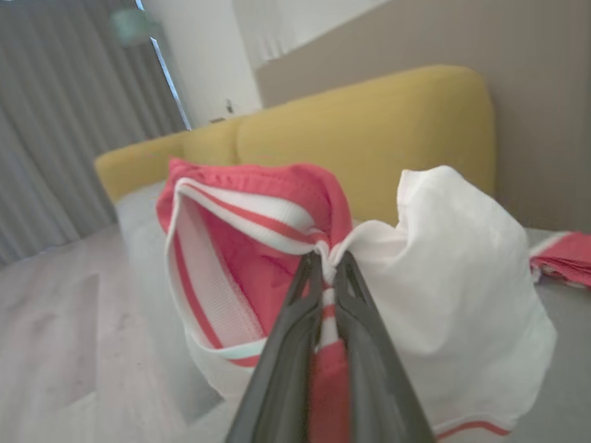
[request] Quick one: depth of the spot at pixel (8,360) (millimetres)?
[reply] 1312
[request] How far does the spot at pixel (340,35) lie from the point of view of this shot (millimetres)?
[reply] 1101
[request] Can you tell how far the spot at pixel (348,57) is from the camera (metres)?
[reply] 1.111
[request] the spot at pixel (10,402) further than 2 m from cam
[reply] No
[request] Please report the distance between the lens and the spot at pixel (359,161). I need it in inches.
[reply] 31.0
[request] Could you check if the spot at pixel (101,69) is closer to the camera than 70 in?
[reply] No
